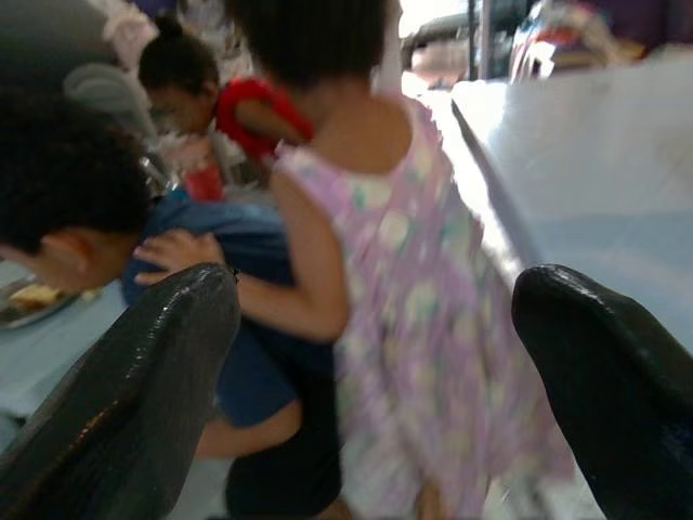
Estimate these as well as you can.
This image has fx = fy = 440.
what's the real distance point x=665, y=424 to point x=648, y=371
About 7mm apart.
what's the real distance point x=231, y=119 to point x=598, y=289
About 1028mm apart.
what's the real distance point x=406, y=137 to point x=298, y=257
About 176mm apart.
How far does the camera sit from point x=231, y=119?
Around 1001mm.
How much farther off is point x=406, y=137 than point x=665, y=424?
by 420mm
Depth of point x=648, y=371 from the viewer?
Depth: 63mm.
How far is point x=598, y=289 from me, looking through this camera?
About 78mm.
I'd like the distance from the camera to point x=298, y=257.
The depth is 449mm.
